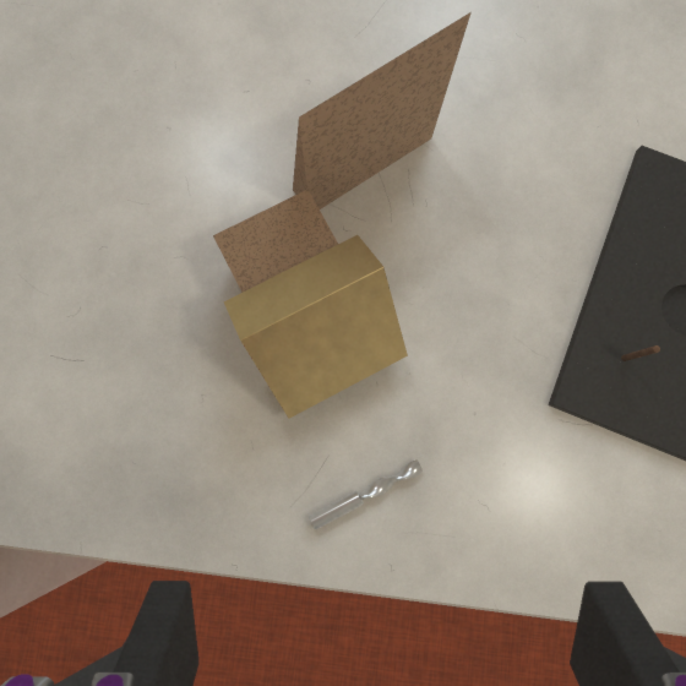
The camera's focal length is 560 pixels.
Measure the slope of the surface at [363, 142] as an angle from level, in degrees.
Around 90 degrees.
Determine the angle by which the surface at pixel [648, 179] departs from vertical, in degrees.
Around 90 degrees.
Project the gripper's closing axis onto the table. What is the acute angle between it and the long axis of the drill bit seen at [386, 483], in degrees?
Around 27 degrees.
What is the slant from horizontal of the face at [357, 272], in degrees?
Around 32 degrees.
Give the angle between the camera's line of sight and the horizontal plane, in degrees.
Around 80 degrees.
